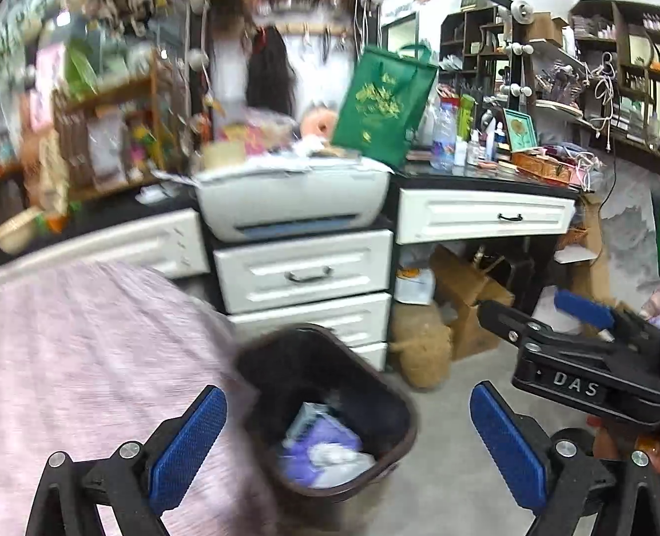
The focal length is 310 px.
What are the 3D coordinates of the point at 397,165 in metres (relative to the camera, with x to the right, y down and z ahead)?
(0.174, -0.272, 0.758)

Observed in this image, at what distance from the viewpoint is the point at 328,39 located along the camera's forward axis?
827 mm

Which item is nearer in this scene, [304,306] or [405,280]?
[304,306]

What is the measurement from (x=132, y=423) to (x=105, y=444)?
30 mm

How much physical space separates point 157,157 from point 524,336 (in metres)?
0.99

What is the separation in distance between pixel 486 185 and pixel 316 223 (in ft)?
1.61

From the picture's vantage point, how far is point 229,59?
78.0cm

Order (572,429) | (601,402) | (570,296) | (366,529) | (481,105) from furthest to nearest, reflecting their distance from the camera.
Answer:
1. (481,105)
2. (572,429)
3. (366,529)
4. (570,296)
5. (601,402)

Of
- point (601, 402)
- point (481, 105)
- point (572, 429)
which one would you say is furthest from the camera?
point (481, 105)

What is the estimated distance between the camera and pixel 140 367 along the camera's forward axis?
22.6 cm

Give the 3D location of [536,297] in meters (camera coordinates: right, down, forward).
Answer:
(0.920, 0.110, 1.131)

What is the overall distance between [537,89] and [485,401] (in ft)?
4.90

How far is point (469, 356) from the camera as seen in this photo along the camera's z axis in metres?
1.16

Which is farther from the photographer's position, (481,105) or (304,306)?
(481,105)

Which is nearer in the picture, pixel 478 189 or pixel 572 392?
pixel 572 392

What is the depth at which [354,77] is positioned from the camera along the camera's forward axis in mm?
698

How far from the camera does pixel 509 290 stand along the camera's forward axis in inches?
44.09

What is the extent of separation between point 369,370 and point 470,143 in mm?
820

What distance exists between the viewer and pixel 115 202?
671mm

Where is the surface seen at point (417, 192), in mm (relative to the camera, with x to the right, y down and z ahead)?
(215, -191, 723)

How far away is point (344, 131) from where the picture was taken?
0.76 metres

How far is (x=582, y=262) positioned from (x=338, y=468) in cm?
152.6

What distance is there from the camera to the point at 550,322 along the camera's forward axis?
3.904 feet
